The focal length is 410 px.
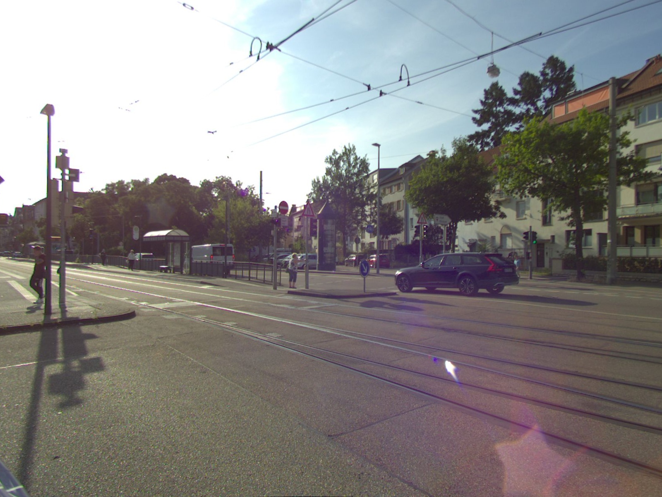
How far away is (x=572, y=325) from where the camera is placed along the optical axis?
29.1 ft

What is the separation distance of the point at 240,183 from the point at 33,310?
59.5m

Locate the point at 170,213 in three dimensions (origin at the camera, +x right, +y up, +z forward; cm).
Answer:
(-2173, 452, 5456)

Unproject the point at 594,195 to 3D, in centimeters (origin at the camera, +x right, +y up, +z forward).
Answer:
(1590, 314, 2590)

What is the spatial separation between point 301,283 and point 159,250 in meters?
42.8

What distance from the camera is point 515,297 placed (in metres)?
13.8

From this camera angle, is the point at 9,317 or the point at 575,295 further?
the point at 575,295

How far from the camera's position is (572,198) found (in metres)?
26.0

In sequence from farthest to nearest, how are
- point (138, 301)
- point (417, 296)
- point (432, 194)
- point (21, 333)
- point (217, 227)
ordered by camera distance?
point (217, 227) > point (432, 194) > point (417, 296) > point (138, 301) > point (21, 333)

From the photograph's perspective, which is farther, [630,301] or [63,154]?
[630,301]

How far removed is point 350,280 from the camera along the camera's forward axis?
79.1 ft

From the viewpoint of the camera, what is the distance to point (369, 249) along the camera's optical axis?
6862 cm

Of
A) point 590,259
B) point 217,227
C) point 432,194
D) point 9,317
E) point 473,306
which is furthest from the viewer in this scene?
point 217,227

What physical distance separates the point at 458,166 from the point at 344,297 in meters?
24.2

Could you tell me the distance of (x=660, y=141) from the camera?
1193 inches

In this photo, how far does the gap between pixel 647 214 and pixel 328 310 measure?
28.6 meters

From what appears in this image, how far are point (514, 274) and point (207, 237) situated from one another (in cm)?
4966

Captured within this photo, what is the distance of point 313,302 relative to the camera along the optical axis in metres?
13.0

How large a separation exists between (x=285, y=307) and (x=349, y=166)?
49.3 meters

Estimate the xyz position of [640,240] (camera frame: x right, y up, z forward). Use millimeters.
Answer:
(22470, 605, 31365)

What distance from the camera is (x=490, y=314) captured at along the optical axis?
10.3 m

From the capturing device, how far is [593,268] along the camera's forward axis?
28.8 meters

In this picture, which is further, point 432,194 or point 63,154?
point 432,194
